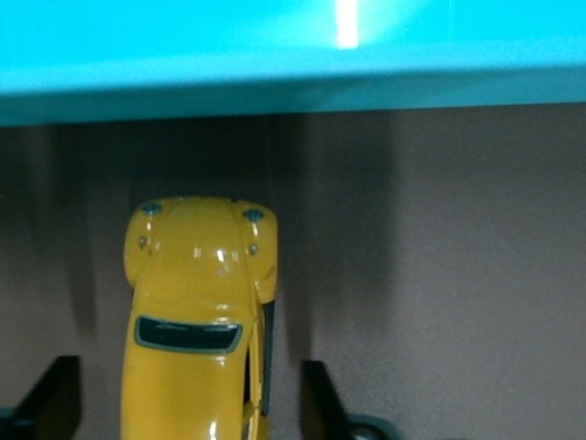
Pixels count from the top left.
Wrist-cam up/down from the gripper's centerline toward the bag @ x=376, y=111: not in view
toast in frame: no
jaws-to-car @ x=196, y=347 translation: 0.1 inches right; 1.0 inches up; 1.0 inches back
